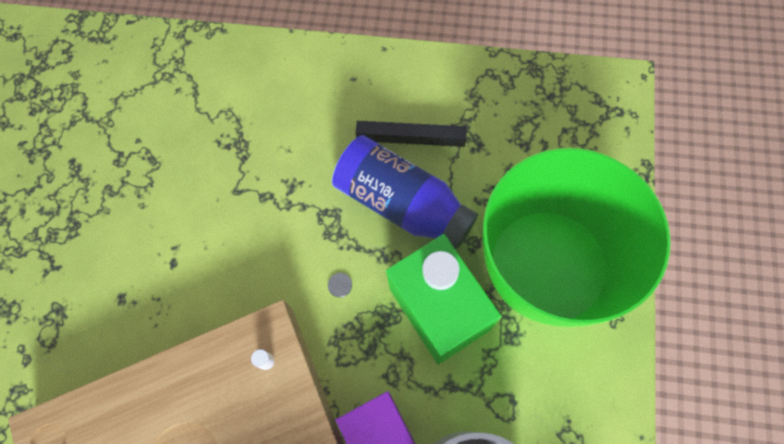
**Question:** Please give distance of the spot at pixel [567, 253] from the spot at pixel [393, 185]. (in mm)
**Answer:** 139 millimeters

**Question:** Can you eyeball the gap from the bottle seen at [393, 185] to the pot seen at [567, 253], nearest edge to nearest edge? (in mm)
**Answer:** 12 millimeters

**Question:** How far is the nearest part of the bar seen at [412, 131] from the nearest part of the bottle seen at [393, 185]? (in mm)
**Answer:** 10 millimeters

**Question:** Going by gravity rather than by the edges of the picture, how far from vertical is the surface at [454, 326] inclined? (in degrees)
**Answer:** 90 deg

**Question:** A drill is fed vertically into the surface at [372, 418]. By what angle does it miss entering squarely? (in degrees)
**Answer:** 0 deg

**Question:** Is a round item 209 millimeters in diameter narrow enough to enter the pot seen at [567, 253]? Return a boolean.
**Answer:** False

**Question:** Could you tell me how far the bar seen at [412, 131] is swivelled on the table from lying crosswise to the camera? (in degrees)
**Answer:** 5 deg

